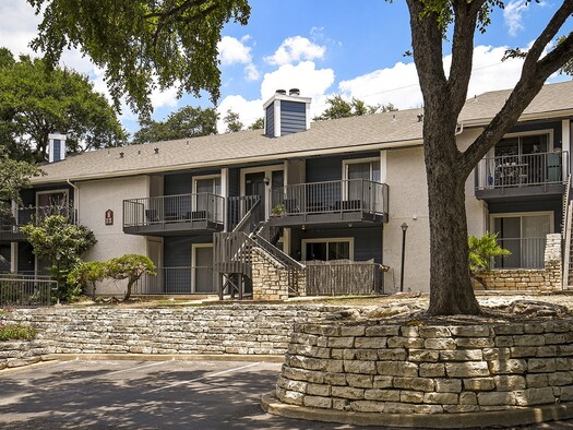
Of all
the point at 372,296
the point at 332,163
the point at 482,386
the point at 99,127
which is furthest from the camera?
the point at 99,127

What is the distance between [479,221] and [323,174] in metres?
6.23

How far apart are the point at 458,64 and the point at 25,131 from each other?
36.2 metres

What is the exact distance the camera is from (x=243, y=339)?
55.0 ft

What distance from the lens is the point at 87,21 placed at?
12.3 m

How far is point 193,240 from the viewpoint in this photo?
30.1 meters

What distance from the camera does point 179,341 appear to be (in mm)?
17532

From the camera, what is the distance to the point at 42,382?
1496 cm

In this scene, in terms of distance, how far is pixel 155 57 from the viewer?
48.8 feet

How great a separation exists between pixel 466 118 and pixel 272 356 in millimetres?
12360

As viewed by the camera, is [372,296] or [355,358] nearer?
[355,358]

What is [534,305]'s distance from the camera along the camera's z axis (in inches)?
515

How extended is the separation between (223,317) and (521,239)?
36.4 feet

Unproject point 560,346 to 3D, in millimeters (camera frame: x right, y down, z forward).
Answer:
(3526, 1693, 9680)

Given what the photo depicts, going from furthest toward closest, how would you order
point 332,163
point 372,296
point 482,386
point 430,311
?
point 332,163, point 372,296, point 430,311, point 482,386

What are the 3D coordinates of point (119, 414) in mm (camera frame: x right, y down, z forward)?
(-2431, 2900, 10782)

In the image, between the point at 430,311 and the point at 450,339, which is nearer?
the point at 450,339

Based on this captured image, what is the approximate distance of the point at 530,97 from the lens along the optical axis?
11223 mm

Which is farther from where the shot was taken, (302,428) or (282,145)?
(282,145)

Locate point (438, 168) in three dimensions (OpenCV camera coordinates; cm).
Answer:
(232, -71, 1146)

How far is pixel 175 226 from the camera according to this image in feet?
92.4

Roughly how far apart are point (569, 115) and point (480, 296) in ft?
24.3

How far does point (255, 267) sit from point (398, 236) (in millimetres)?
5209
